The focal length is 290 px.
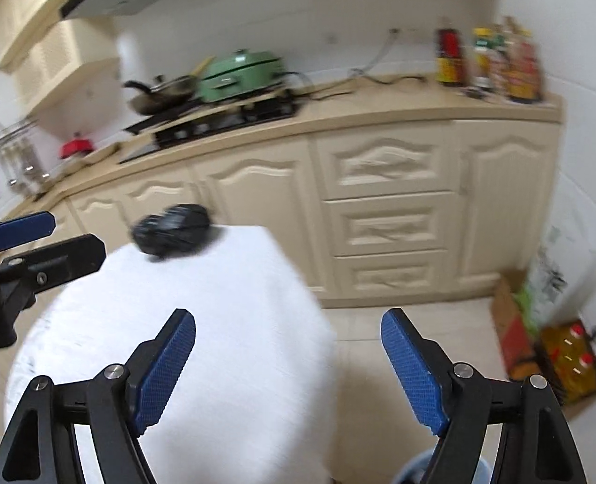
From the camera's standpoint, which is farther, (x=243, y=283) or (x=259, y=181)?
(x=259, y=181)

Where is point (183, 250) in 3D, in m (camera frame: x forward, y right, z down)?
(0.453, -0.191, 0.015)

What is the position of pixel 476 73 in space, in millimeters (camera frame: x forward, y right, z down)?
(689, 595, -545)

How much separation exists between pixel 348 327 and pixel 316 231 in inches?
16.68

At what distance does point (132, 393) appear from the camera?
0.067 meters

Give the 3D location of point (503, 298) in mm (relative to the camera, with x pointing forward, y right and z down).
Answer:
(837, 745, 207)

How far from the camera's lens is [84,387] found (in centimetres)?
6.6

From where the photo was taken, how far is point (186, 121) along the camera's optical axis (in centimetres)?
89.4

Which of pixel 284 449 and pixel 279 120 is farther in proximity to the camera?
pixel 279 120

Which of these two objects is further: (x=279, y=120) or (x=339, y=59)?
(x=339, y=59)

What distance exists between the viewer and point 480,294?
3.266 ft

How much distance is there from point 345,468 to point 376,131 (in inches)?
38.02

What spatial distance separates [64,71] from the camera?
0.855 meters

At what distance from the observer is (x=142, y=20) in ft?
3.171

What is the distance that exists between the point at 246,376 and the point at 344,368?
79.3cm

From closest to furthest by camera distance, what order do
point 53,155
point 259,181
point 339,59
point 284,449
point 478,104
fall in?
point 284,449 → point 478,104 → point 259,181 → point 339,59 → point 53,155

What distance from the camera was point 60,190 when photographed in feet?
3.418

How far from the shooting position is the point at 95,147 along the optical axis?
144.6 cm

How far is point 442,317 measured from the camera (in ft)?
3.315

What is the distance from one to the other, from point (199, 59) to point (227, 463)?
145.6cm

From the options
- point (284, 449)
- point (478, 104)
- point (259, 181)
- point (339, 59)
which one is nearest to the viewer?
point (284, 449)

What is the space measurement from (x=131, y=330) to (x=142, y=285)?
0.326 feet

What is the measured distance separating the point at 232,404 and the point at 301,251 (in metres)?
0.774
